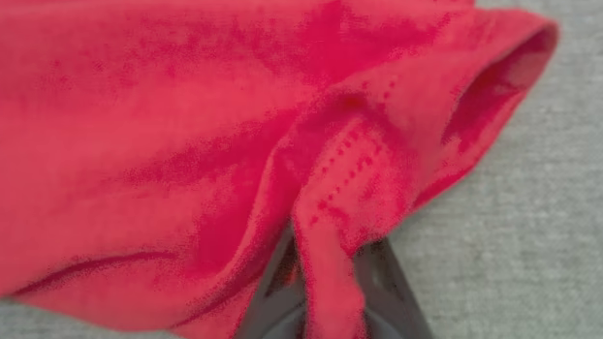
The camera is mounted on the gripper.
Input: Find the distance between the point at [585, 20] and the camera. Give it in millimeters. Digits only.
Output: 109
Input: Find the distance between the point at [315, 31] and the camera. Give it in millimeters. Digits only.
Output: 105
Input: Find the distance between the point at [487, 188] and the camera. Give it in millimeters. Digits only.
Output: 95
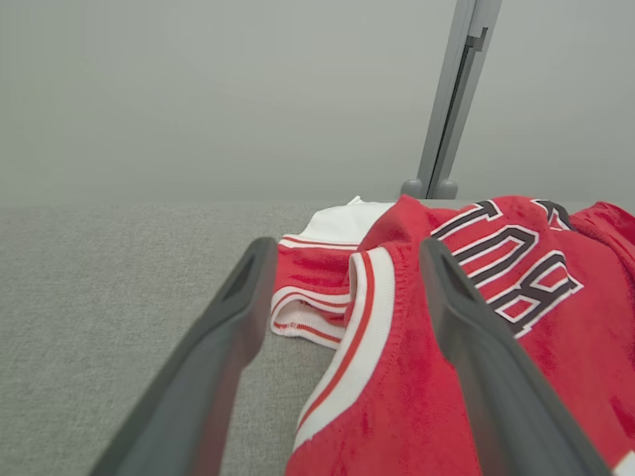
Input: Find the distance between the point at [125, 243] and the camera. Give it in millimeters. Digits only.
Output: 315
Input: Find the distance between the point at [132, 51] and the camera. Give it in millimeters. Digits only.
Output: 550
Input: Find the distance between the point at [366, 0] and the camera. Give it in millimeters. Digits only.
Output: 515
